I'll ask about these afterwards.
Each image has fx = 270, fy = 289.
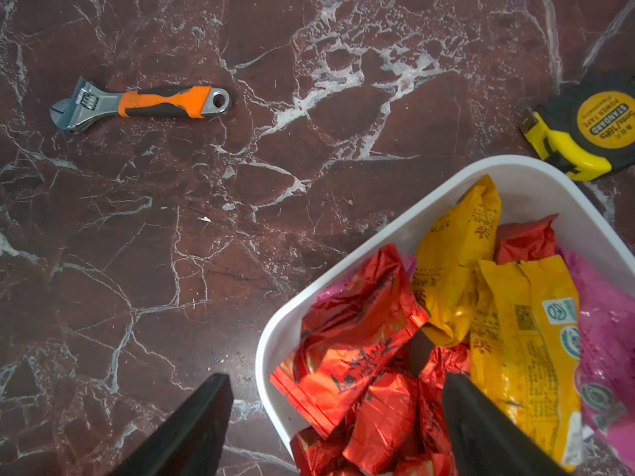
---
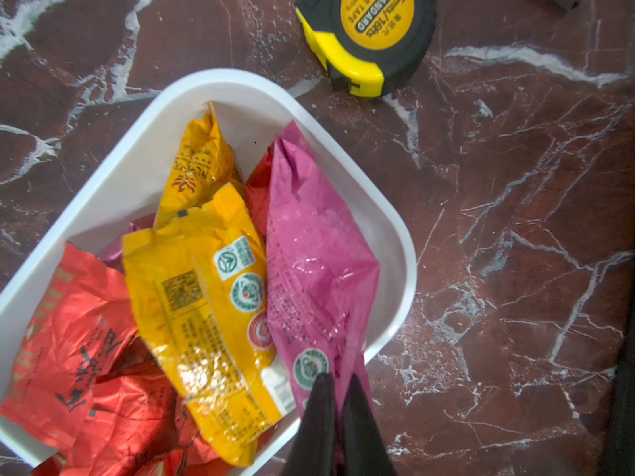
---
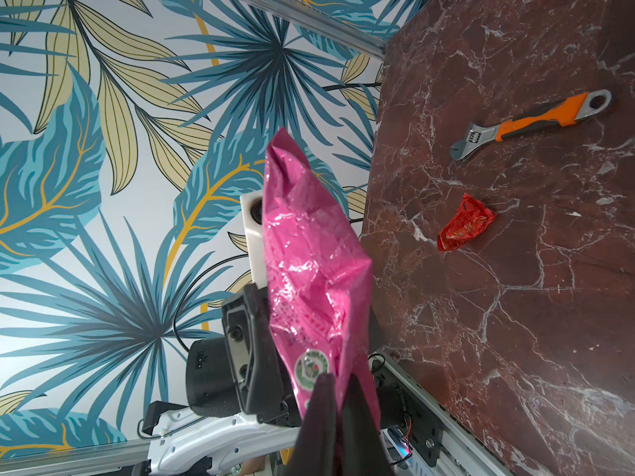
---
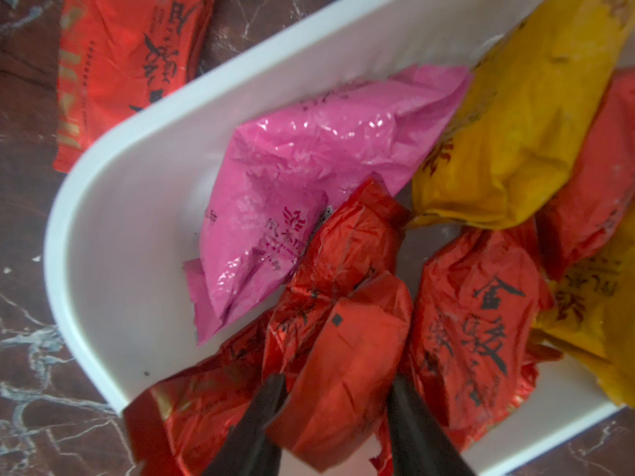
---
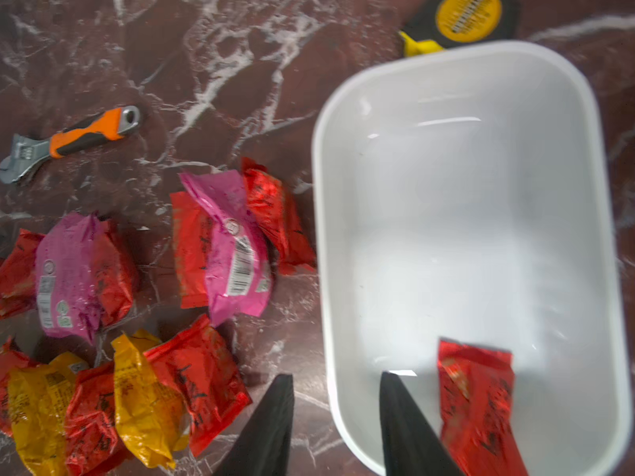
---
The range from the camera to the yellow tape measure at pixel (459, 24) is nineteen centimetres.
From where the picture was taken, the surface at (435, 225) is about twenty-two centimetres away.
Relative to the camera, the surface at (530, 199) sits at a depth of twenty centimetres.
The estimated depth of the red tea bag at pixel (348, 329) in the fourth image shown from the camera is eight centimetres.
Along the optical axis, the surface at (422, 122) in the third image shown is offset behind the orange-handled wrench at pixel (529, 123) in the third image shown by twenty-one centimetres.
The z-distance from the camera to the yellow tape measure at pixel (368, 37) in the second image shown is fifteen centimetres.
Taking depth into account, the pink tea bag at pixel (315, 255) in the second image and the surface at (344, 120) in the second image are twelve centimetres apart.
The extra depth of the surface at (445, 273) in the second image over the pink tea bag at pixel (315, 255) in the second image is ten centimetres.
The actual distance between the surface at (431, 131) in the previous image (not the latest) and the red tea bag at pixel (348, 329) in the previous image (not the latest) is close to six centimetres.
